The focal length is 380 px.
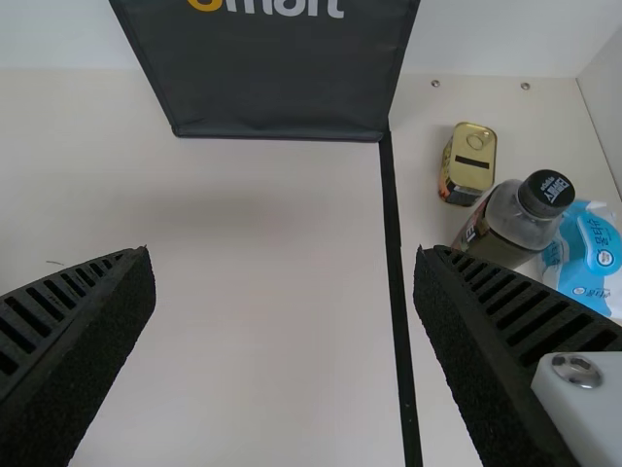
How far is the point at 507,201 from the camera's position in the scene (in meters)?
0.35

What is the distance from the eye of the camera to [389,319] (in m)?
0.43

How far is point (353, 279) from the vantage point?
17.87 inches

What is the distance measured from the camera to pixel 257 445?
381mm

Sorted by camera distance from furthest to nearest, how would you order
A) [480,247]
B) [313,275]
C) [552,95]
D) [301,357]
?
1. [552,95]
2. [313,275]
3. [301,357]
4. [480,247]

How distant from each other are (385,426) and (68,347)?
0.38 metres

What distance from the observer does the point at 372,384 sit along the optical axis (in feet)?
1.33

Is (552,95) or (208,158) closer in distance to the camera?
(208,158)

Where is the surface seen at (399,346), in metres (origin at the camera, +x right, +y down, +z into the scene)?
(0.098, 0.126, 0.423)

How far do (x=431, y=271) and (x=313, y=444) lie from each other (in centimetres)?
34.9

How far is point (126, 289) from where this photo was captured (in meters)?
0.10

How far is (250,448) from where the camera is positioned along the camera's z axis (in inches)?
14.96

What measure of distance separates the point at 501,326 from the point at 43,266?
52.3 cm

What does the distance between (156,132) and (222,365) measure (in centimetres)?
33.4

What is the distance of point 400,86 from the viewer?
1.904ft

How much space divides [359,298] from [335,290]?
0.093 ft

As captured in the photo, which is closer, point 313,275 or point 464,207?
point 313,275

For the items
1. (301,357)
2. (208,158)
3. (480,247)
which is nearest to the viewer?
(480,247)

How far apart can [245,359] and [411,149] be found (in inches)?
13.83

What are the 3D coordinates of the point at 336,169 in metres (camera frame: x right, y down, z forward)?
(0.034, -0.085, 0.517)

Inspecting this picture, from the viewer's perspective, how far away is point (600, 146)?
0.54 meters

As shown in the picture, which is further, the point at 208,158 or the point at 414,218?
the point at 208,158

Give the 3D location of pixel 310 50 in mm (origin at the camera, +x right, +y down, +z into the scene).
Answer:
(-1, -196, 408)
